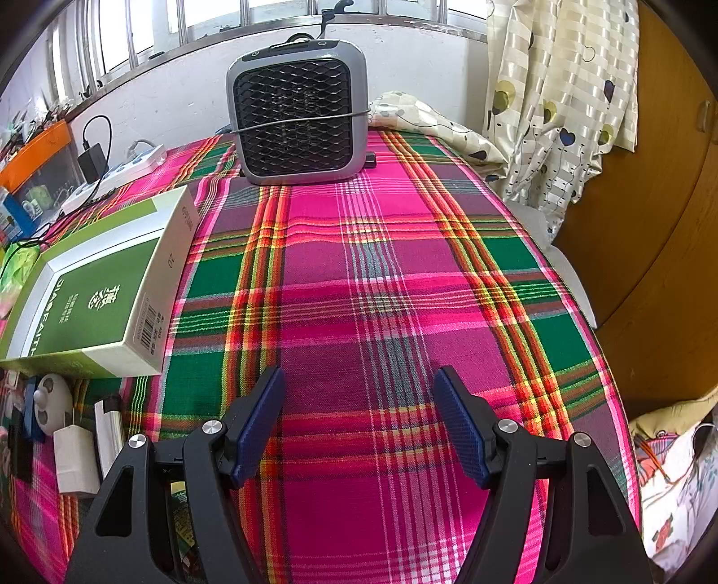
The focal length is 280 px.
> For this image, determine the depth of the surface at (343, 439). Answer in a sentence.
Looking through the camera, the surface at (343, 439) is about 0.106 meters away.
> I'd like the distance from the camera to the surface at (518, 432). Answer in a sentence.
Along the camera's viewing axis, the surface at (518, 432) is 0.067 meters out.
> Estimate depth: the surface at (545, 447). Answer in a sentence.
The surface at (545, 447) lies at roughly 0.063 meters from the camera.
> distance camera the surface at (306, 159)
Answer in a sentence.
The picture puts the surface at (306, 159) at a depth of 0.205 meters.
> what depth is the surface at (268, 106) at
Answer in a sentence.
The surface at (268, 106) appears at a camera distance of 0.167 meters.
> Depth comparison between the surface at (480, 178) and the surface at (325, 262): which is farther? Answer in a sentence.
Of the surface at (480, 178) and the surface at (325, 262), the more distant from the viewpoint is the surface at (480, 178).
